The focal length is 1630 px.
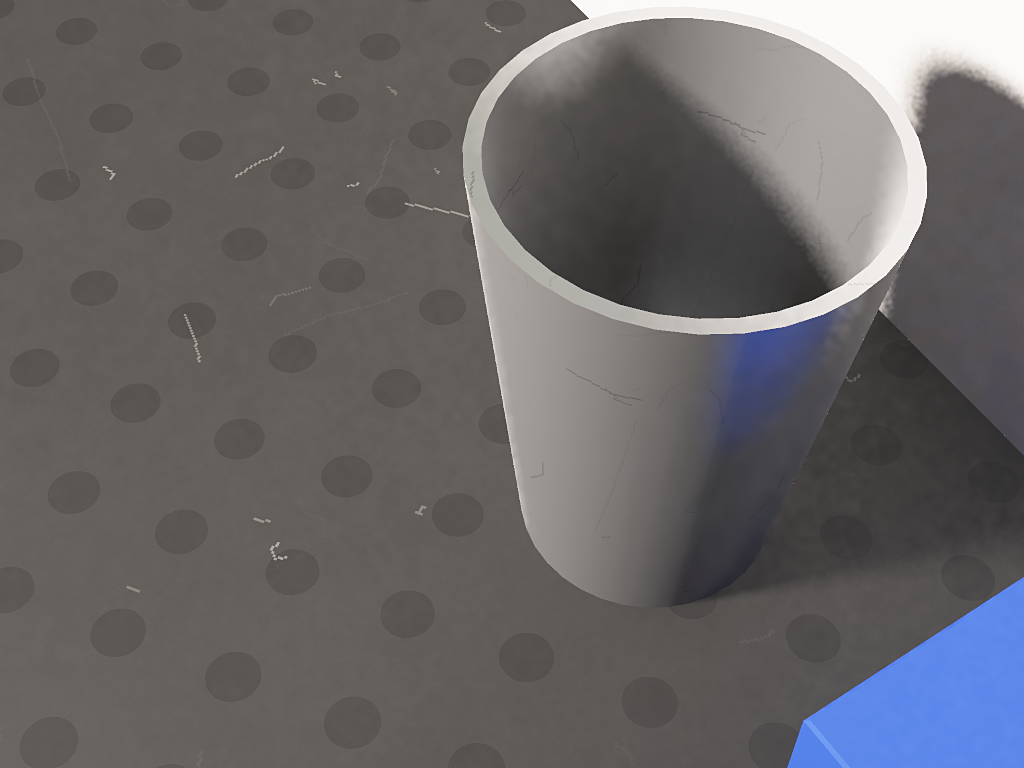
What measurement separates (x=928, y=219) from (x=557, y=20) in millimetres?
133

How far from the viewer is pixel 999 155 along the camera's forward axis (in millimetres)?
312

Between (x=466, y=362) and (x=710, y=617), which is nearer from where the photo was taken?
(x=710, y=617)

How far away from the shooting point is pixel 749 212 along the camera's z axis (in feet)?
1.005

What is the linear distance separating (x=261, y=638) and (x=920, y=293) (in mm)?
158

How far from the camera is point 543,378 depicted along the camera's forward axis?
266mm

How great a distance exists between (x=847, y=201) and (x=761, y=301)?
0.038m

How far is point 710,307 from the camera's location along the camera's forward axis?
1.070 ft

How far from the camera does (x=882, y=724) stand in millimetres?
267

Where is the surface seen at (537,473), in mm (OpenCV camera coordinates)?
(5, 16, 298)

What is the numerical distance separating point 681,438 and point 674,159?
6.4cm

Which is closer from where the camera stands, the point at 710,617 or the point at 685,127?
the point at 685,127

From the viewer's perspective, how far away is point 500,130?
0.895 feet

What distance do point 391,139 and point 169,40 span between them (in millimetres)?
69

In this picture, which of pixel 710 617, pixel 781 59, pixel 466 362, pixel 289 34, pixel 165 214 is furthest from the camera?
pixel 289 34

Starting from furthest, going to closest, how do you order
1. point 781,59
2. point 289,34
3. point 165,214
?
point 289,34 > point 165,214 > point 781,59

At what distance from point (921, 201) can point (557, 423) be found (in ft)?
0.228

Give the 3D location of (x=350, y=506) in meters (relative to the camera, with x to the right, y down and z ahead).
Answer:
(-0.033, 0.025, 0.336)

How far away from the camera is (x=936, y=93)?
0.321m

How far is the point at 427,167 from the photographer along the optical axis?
397 millimetres

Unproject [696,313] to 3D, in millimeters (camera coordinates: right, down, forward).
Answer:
(37, -14, 329)

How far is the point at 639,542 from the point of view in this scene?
0.298m
